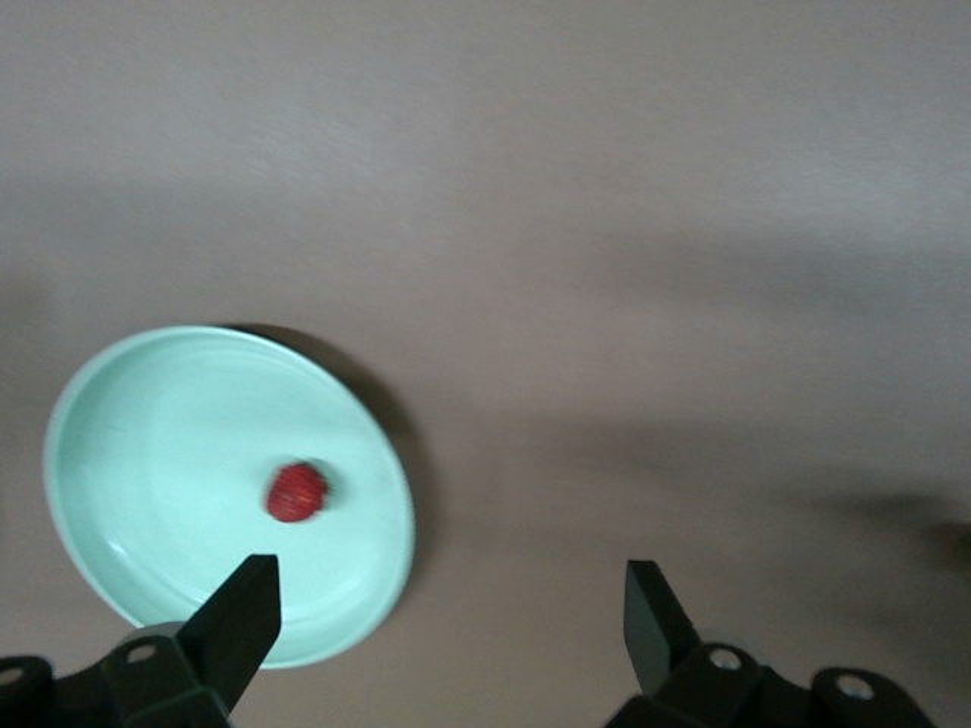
1. Does the small red strawberry at <298, 492> measure less than 58 mm in width?
[1] No [2] Yes
2
2. left or right: which way should the pale mint plate at <173, 431> move to be centred horizontally in the shot?
[1] left [2] right
2
3. With respect to the small red strawberry at <298, 492>, what is the relative position of the pale mint plate at <173, 431> along the camera's left/right, up/down and forward/back axes?
[1] left 76 mm; up 28 mm; forward 23 mm [2] left 76 mm; down 28 mm; forward 23 mm [3] right 76 mm; down 28 mm; forward 23 mm [4] right 76 mm; up 28 mm; forward 23 mm
1
